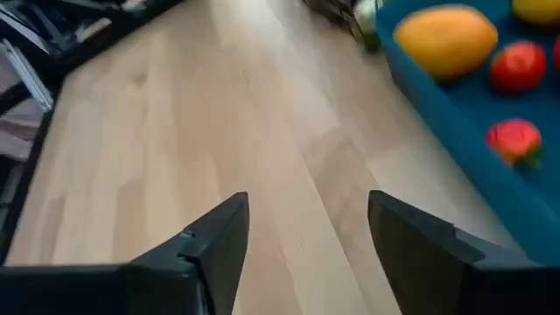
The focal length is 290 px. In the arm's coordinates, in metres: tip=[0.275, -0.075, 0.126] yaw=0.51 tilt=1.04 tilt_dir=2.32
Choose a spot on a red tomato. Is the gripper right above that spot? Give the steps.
Red tomato: at (518, 70)
Spot straight below the gripper: (360, 280)
Gap right in the picture ~ 0.142 m
Gap up in the picture ~ 0.127 m
Picture right, in the arm's axes = (cos(yaw), sin(yaw)) = (cos(0.51), sin(0.51)) = (0.873, 0.488)
Picture up, in the arm's axes = (-sin(yaw), cos(yaw)) = (-0.488, 0.873)
Move = gap right * picture right + gap up * picture up = 0.142 * (0.873, 0.488) + 0.127 * (-0.488, 0.873) = (0.062, 0.180) m
New position = tip + move = (0.275, -0.075) + (0.062, 0.180) = (0.337, 0.105) m
Distance to move = sqrt(0.062**2 + 0.180**2) = 0.190 m
Lined up (within 0.02 m)? 0.190 >= 0.02, so no
